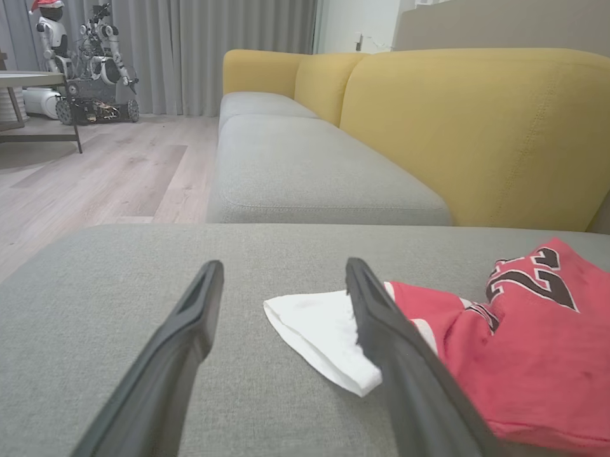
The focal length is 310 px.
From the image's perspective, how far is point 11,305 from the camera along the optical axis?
0.280 metres

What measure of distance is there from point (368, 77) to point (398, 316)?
56.69 inches

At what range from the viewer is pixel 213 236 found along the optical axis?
16.92 inches

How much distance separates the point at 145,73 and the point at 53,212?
8.777ft

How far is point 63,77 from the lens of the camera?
1.715 m

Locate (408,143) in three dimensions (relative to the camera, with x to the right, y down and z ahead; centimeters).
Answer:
(32.8, -27.0, 101.5)

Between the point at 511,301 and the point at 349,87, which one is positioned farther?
the point at 349,87

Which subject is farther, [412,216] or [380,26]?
[380,26]

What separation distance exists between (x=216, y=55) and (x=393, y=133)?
117.50 inches

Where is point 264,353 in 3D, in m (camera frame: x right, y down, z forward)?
(-0.034, 0.105, 0.253)

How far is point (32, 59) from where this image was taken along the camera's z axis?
2.903 metres

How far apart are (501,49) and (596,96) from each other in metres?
0.245

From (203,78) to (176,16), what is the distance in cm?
61.6

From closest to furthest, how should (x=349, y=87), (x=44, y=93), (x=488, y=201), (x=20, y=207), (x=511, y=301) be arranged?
(x=511, y=301) → (x=488, y=201) → (x=20, y=207) → (x=349, y=87) → (x=44, y=93)

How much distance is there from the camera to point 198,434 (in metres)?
0.193

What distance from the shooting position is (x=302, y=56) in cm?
271.5

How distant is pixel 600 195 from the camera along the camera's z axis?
0.729 metres

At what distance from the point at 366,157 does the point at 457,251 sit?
56.3 cm

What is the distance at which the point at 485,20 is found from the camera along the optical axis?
1.091 meters

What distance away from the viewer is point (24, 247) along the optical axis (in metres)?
0.958

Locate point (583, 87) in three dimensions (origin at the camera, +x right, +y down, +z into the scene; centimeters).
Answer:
(52.7, -26.8, 60.7)

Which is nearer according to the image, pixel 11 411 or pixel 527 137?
pixel 11 411

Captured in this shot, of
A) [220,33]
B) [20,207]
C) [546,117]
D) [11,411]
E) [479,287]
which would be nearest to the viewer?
[11,411]
